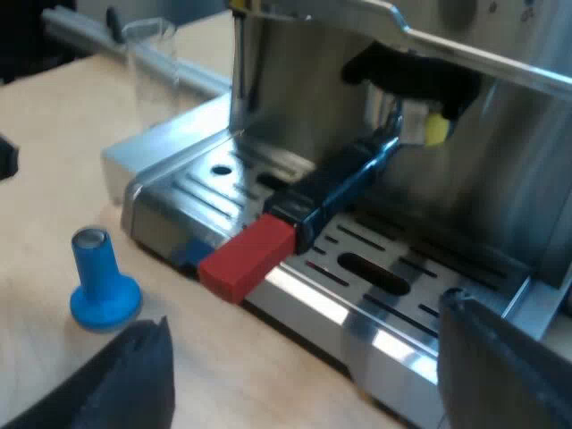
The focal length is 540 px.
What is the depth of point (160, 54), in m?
0.535
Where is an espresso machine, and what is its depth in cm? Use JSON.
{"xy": [445, 91], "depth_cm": 29.6}
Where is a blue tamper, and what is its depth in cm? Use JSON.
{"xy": [105, 299], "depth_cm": 39.1}
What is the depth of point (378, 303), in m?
0.353
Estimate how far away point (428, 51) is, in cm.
23.9
